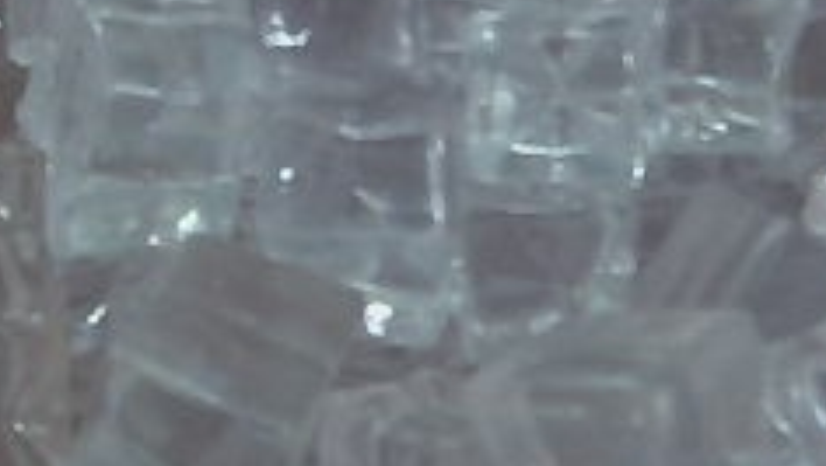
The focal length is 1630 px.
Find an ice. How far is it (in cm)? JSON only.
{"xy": [222, 341], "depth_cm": 16.2}
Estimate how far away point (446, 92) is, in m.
0.179
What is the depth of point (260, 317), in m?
0.164
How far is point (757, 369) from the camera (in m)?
0.156
